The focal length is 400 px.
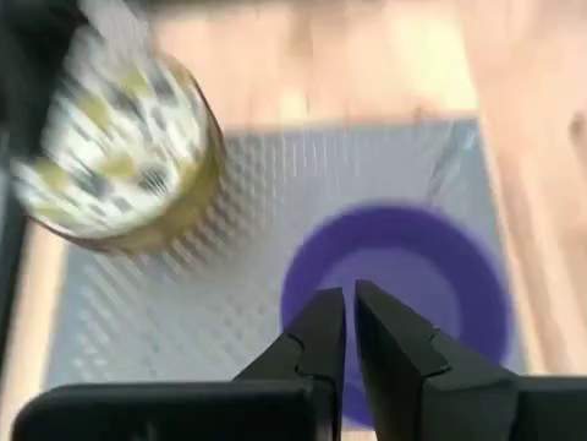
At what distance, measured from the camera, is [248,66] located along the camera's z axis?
1.653 ft

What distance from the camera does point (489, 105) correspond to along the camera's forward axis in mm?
452

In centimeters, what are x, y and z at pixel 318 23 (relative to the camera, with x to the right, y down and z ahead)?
(3.3, -25.5, 51.4)

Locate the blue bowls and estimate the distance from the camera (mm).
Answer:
(426, 288), 233 mm

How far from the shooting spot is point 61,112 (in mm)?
259

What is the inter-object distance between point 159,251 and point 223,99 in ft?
0.868

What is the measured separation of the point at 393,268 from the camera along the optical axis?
23.8cm

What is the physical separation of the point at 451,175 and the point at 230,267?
0.170 metres

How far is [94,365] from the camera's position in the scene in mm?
265

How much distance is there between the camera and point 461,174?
0.279m

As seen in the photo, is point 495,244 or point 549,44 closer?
point 495,244

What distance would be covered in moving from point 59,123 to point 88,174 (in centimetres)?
3.7

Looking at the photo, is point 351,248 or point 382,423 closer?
point 382,423

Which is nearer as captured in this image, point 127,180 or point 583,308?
point 127,180

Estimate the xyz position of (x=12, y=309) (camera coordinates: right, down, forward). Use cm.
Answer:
(-30.1, 9.5, 43.1)

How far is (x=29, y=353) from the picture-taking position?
0.413 metres

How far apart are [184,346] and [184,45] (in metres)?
0.414

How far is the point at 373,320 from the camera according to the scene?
8.1cm
